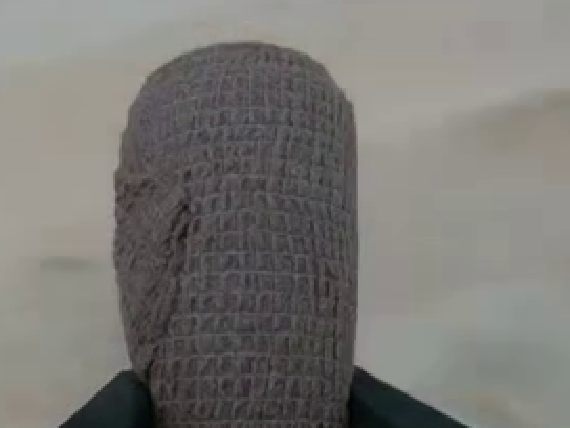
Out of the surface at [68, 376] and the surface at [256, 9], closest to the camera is the surface at [68, 376].
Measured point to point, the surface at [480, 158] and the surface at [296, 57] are 10.8 cm apart.
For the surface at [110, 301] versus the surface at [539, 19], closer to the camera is the surface at [110, 301].
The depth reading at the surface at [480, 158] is 20.3 cm.
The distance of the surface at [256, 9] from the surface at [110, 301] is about 9.4 cm.
